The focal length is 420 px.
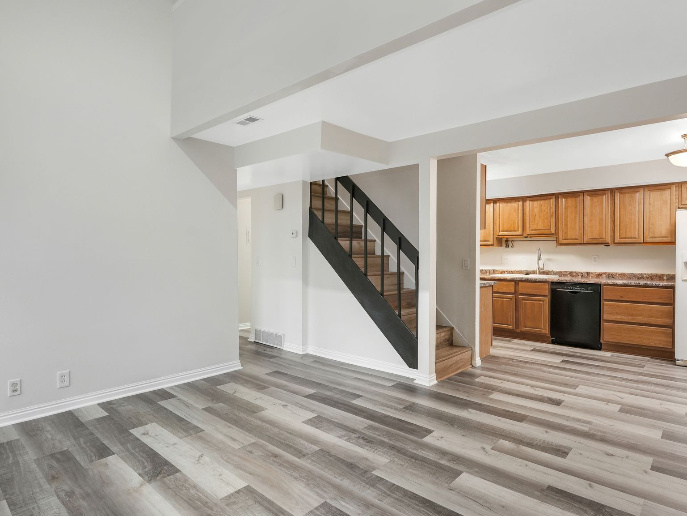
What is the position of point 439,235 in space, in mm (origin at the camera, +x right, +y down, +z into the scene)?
(1175, -273, 5138)

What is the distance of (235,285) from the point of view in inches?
180

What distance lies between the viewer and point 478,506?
6.91 feet

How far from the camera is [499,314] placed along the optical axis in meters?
6.41

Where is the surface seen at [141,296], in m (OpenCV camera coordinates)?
(-1.82, 0.35, 3.85)

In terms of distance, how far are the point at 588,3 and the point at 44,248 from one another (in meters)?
3.87

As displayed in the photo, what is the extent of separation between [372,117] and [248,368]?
2.89 metres

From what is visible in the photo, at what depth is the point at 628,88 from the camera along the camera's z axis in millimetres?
2844

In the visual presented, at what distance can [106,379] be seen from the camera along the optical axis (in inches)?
143

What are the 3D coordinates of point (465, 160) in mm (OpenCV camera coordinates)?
(1426, -1130, 4888)

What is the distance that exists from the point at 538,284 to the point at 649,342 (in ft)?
4.77

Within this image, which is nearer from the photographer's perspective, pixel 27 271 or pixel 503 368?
pixel 27 271

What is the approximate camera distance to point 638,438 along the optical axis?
290 centimetres

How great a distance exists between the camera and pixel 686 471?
2.45 m

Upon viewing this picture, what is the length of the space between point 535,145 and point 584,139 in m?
0.48

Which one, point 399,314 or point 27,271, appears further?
point 399,314

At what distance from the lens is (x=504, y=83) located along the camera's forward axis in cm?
280

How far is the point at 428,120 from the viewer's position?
3596 millimetres

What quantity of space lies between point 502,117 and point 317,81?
169 cm

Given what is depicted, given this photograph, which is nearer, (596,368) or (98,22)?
(98,22)

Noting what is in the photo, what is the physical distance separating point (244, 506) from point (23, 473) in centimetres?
139

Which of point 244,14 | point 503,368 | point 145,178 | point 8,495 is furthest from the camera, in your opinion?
point 503,368

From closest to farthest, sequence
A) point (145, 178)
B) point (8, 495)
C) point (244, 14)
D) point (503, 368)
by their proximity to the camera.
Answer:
1. point (8, 495)
2. point (244, 14)
3. point (145, 178)
4. point (503, 368)
